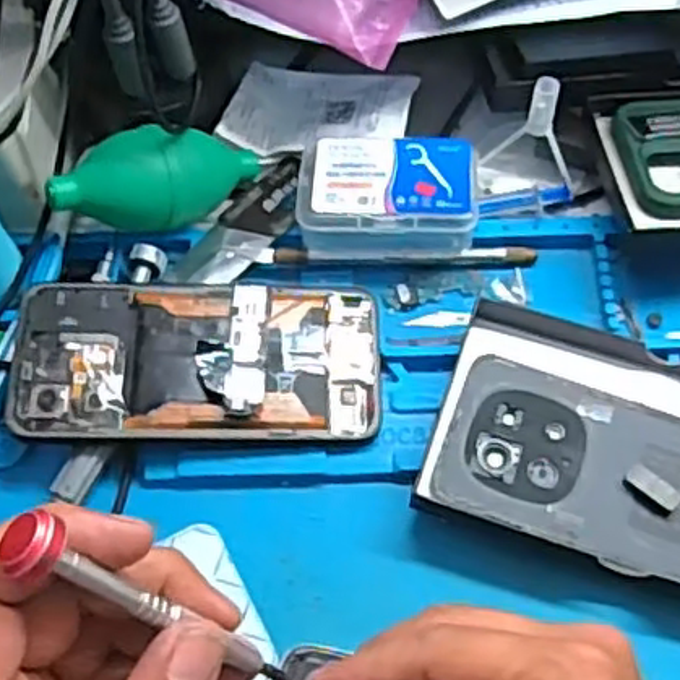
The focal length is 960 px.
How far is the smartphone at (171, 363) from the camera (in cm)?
42.7
